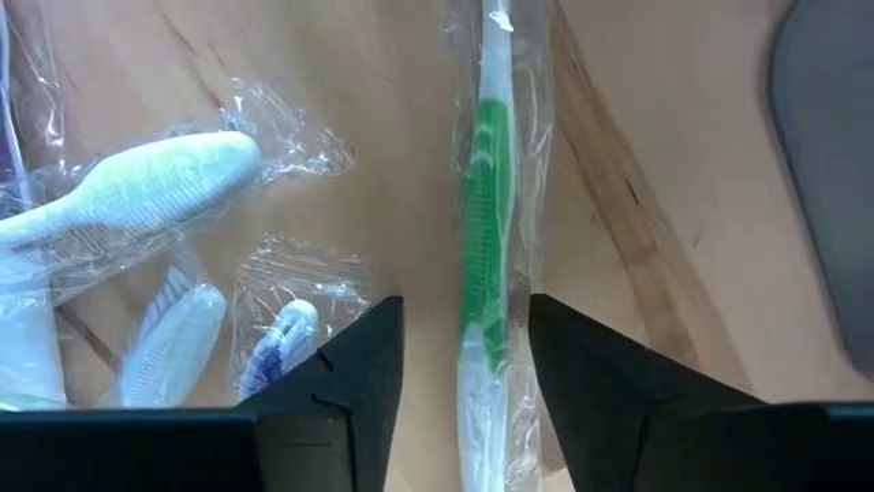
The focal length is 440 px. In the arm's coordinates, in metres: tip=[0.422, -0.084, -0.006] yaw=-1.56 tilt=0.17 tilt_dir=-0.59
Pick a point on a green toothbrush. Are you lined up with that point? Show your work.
Green toothbrush: at (481, 233)
Where the gripper would land: (477, 316)
Gap right in the picture ≈ -0.002 m
Gap up in the picture ≈ 0.023 m
Picture right, in the arm's axes = (cos(yaw), sin(yaw)) = (cos(-1.56), sin(-1.56)) = (0.011, -1.000)
Picture up, in the arm's axes = (-sin(yaw), cos(yaw)) = (1.000, 0.011)
Move = gap right · picture right + gap up · picture up = -0.002 · (0.011, -1.000) + 0.023 · (1.000, 0.011) = (0.023, 0.002) m
Goal = tip + move = (0.422, -0.084) + (0.023, 0.002) = (0.445, -0.082) m
Length of the move = √(0.023² + 0.002²) = 0.023 m
Lined up (within 0.02 m)? 0.023 ≥ 0.02, so no
